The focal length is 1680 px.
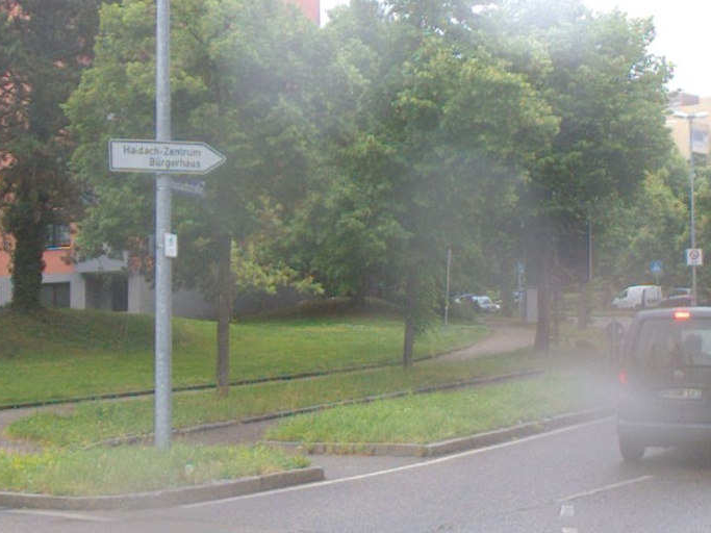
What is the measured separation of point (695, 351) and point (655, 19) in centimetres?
3101

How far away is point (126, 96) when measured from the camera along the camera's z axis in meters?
33.8

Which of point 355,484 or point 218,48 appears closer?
point 355,484

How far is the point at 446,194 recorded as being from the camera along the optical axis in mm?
41829

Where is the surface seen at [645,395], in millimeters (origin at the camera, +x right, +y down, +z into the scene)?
(3444, 1459, 20153)

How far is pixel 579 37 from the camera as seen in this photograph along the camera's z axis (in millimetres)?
47809

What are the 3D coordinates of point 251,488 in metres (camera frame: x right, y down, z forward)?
(-1.07, 2.17, 17.13)

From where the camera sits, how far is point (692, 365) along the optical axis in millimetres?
19910

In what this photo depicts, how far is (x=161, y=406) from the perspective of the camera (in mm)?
30561

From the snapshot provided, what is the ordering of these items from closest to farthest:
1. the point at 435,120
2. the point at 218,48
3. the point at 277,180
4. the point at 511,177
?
the point at 218,48
the point at 277,180
the point at 435,120
the point at 511,177

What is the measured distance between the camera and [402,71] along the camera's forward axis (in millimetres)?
39839

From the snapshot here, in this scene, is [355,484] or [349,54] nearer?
[355,484]

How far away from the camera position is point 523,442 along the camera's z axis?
23127 mm

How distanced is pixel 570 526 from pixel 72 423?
1536cm

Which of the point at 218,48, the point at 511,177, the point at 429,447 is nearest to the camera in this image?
the point at 429,447

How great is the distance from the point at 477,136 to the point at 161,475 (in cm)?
2284

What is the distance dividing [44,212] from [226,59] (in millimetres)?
19971

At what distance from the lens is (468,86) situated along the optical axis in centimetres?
3797

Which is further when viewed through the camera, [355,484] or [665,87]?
[665,87]

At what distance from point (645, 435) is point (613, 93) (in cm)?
2855

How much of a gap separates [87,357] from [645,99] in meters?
17.7

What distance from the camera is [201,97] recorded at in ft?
114

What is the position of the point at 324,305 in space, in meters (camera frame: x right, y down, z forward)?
(-1.49, 1.73, 78.58)
